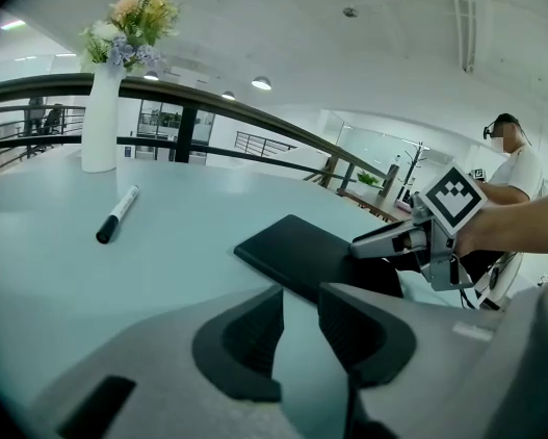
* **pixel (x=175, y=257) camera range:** 0.16 meters
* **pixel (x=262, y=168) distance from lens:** 2.46 meters
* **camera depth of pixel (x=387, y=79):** 1.85 meters
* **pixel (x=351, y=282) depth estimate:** 0.18 meters
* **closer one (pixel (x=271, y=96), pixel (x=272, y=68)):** pixel (x=272, y=68)
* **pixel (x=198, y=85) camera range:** 4.24 meters
